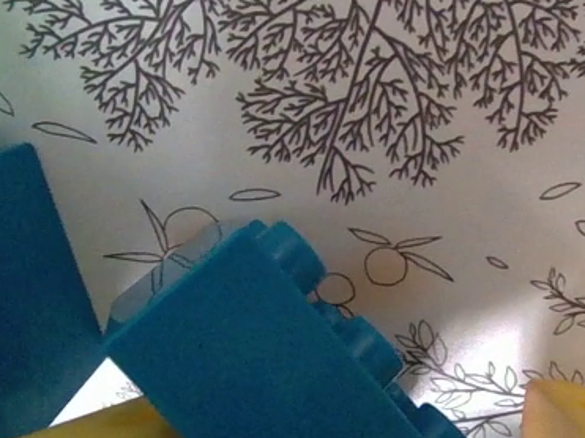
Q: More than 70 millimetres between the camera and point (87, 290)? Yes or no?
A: Yes.
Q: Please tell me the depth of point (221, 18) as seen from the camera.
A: Approximately 88 millimetres.
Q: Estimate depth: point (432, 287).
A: 96 millimetres from the camera.
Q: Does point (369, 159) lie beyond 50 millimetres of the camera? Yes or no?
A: Yes.
